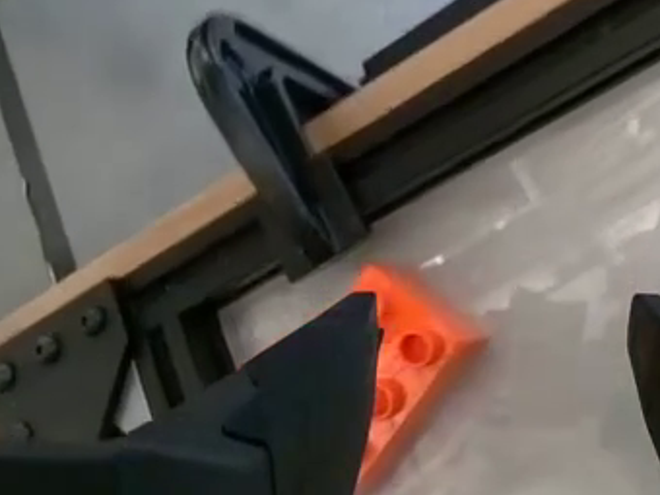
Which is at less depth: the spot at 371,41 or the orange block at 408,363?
orange block at 408,363
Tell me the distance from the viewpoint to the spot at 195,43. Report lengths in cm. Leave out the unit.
16.6
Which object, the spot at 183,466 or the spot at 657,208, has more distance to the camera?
spot at 657,208
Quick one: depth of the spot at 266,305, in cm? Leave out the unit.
19.5
